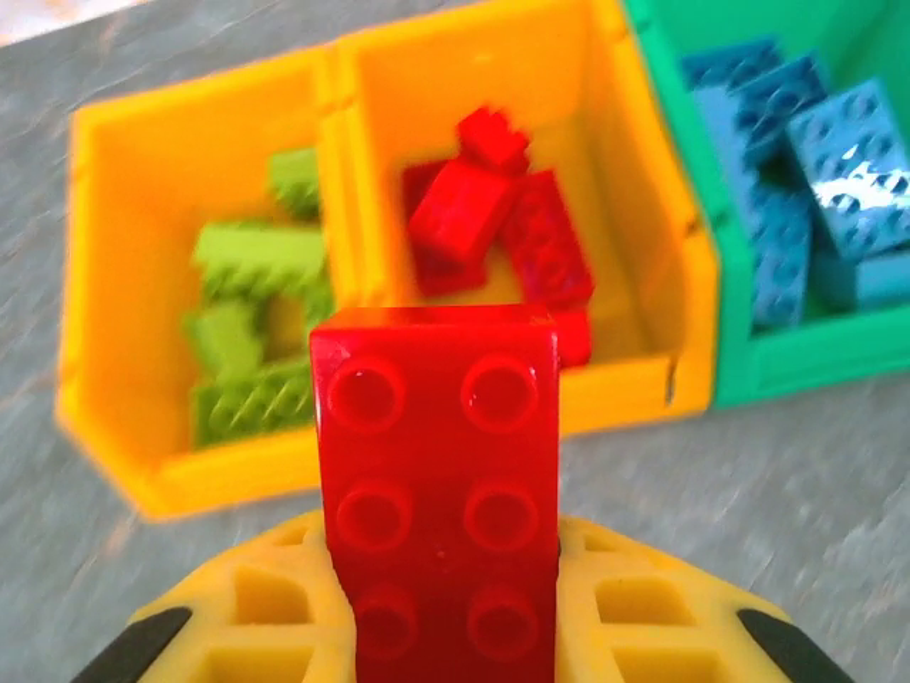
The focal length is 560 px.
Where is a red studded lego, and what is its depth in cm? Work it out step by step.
Position in the image: (488, 138)
Edge pixels: (461, 122), (527, 155)
Span in the image = √((527 − 461)² + (155 − 122)²) = 74 px
Real span ≈ 3.6 cm
Distance from the camera = focal length × real span / span in the image = 560 × 3.6 / 74 = 27.2 cm
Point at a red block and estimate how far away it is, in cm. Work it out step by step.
Position in the image: (437, 399)
Edge pixels: (323, 494), (556, 494)
Span in the image = 556 − 323 = 233 px
Real span ≈ 2.9 cm
Distance from the camera = focal length × real span / span in the image = 560 × 2.9 / 233 = 7.0 cm
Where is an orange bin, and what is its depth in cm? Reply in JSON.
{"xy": [168, 160], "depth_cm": 26.6}
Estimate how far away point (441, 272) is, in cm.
26.1
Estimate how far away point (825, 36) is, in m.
0.26
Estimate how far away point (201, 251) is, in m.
0.25
